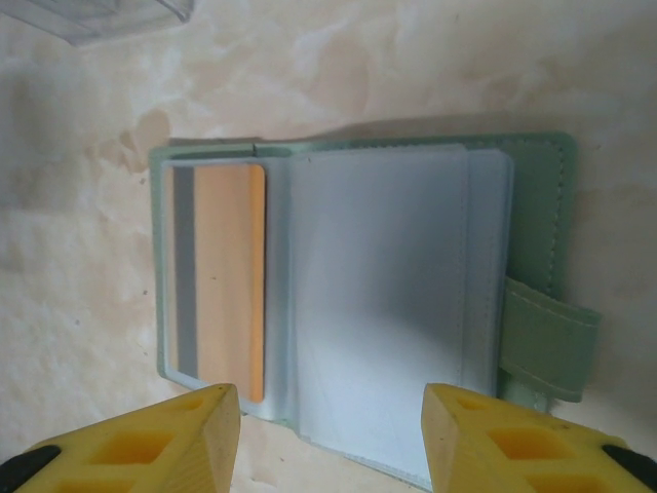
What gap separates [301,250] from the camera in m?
0.132

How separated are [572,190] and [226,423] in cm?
9.5

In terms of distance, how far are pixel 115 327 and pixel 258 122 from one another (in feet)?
0.478

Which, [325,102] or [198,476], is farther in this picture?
[325,102]

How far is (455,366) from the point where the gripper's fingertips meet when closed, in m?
0.035

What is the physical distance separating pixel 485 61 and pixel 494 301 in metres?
0.062

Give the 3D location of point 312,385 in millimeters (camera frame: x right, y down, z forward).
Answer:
(-5, 45, 134)

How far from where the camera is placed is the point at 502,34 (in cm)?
10.1

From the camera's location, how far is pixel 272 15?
139 mm

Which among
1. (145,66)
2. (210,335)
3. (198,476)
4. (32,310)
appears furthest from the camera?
(32,310)

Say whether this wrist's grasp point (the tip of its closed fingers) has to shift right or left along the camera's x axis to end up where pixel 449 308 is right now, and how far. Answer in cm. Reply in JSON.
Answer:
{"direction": "right", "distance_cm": 3.0}

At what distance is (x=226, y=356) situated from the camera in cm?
15.4

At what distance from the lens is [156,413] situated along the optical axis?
75 mm

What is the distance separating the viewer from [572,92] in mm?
94

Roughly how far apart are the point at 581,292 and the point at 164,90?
17.4cm

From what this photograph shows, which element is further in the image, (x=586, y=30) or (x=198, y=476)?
(x=586, y=30)

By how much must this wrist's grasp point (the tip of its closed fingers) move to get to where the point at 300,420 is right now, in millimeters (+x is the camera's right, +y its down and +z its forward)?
(-11, 25, 49)

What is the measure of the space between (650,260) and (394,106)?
0.246 feet

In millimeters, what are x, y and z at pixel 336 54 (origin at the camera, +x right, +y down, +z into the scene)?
(2, -62, 127)

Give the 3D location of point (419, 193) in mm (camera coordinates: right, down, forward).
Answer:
(23, -15, 103)

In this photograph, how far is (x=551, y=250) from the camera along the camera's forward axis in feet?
0.325

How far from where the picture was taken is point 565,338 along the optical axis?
0.092 metres

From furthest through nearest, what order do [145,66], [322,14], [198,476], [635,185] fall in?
[145,66], [322,14], [635,185], [198,476]

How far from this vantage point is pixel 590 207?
9.5 centimetres

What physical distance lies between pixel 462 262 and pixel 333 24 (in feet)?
0.280

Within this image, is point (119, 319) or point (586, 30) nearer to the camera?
point (586, 30)

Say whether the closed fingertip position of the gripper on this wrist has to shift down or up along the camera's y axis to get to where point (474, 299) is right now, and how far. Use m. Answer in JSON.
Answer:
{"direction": "up", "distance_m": 0.023}
